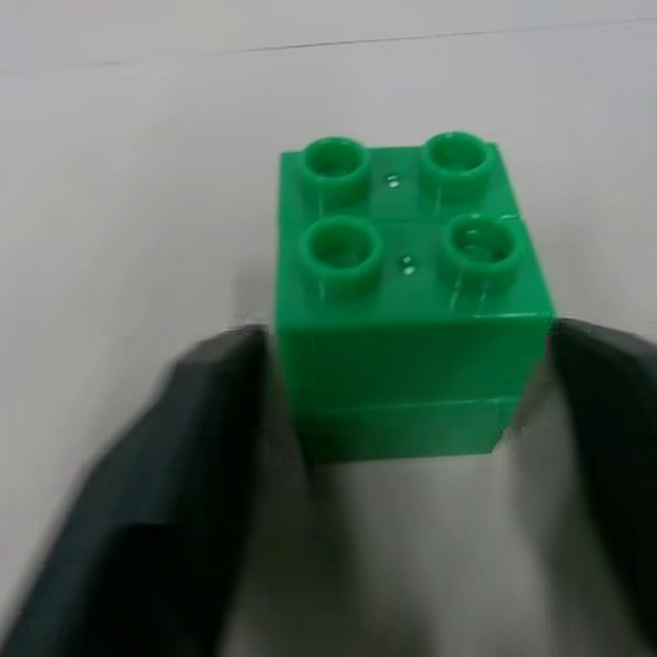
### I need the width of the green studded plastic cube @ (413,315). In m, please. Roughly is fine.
~0.04 m

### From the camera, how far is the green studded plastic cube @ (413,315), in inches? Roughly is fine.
~3 in

